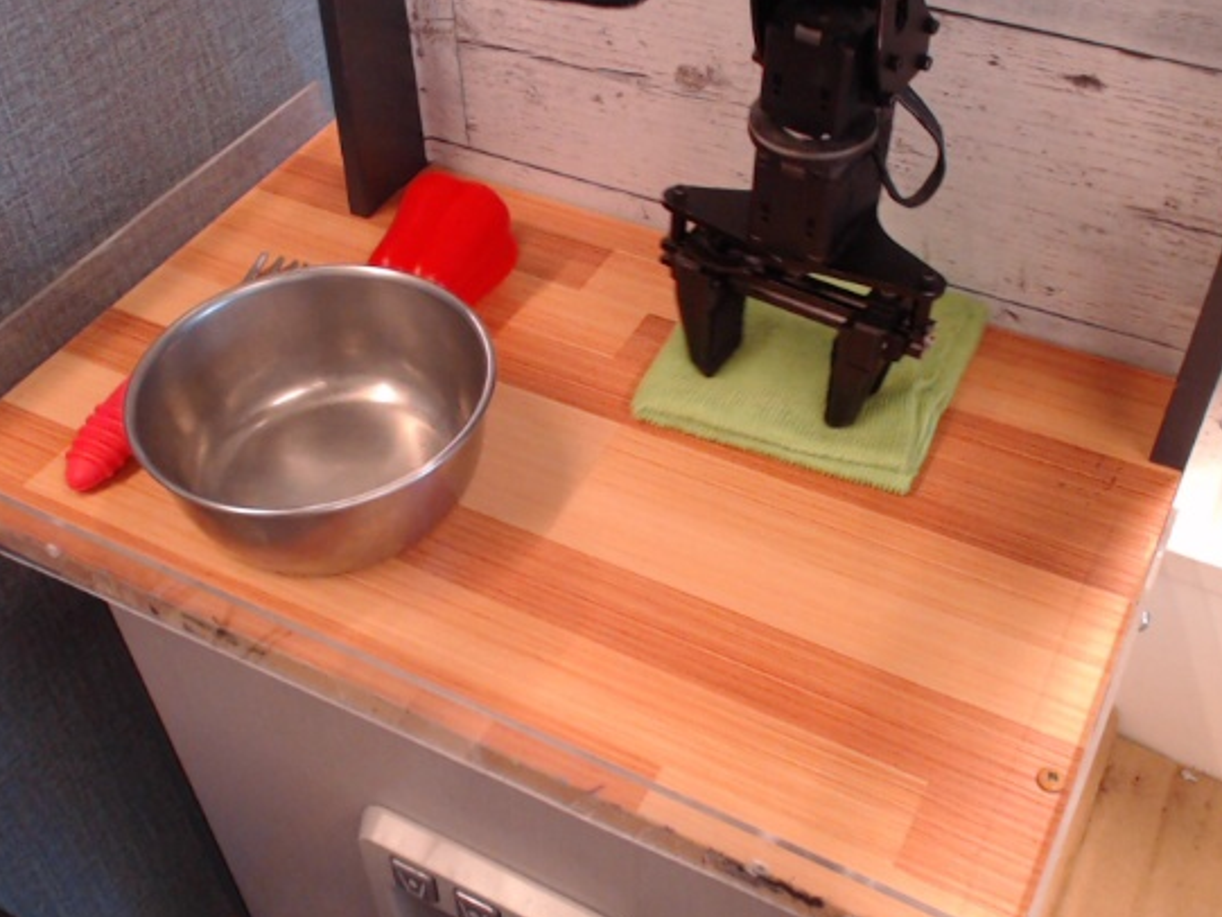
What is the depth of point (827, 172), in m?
0.418
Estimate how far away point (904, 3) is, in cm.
38.7
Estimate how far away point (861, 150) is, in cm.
41.3
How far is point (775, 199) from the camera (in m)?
0.435
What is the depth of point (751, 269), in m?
0.470
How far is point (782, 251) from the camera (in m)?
0.447
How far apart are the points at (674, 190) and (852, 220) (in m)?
0.063
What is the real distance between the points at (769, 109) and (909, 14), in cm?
5.0
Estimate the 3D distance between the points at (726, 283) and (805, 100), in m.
0.087
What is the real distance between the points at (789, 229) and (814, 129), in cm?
3.9
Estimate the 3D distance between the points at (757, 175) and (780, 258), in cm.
2.9
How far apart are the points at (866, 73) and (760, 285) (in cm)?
9.0
